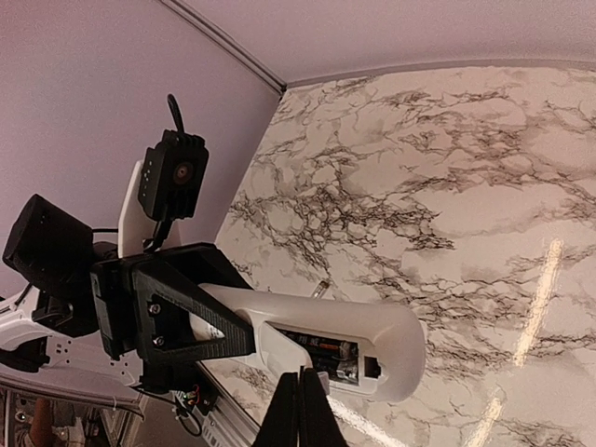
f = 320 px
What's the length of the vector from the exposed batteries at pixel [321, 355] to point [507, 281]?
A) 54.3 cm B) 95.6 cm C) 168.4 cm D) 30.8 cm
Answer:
D)
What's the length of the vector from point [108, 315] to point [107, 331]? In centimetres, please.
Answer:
1.3 cm.
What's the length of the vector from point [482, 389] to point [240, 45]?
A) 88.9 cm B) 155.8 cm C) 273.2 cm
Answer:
A)
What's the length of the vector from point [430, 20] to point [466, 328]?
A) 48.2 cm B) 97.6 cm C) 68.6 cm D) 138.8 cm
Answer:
A)
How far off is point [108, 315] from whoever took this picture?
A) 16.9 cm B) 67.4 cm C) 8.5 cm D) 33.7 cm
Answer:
A)
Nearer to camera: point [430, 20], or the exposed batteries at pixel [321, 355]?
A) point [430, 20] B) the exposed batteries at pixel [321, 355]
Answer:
B)
